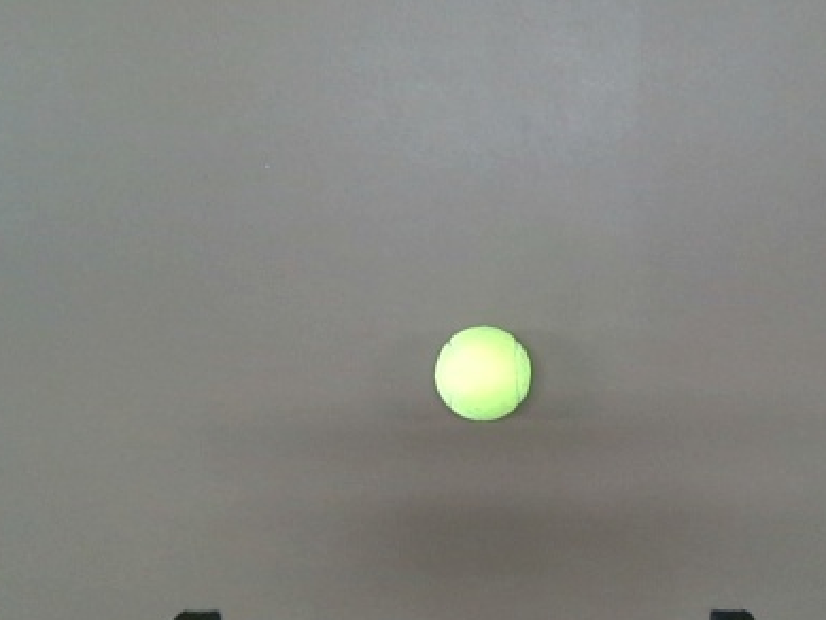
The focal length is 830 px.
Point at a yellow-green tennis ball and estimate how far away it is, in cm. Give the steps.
Location: (483, 372)
Opposite edges: (436, 373), (529, 373)
Size in pixels = 529 - 436 = 93 px
Actual size: about 6.4 cm
Distance from the camera = focal length * actual size / size in pixels = 830 * 6.4 / 93 = 57.1 cm
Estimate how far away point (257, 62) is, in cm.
58.9
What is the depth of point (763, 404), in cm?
60.5
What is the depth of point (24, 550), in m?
0.637
